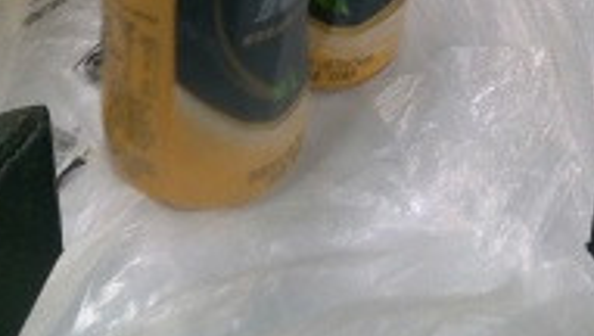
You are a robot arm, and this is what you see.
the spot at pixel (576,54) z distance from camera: 10.5 in
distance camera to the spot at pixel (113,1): 5.8 in
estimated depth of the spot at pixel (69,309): 6.9 in
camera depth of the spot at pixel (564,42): 10.6 in
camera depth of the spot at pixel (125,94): 6.5 in
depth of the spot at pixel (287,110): 7.1 in
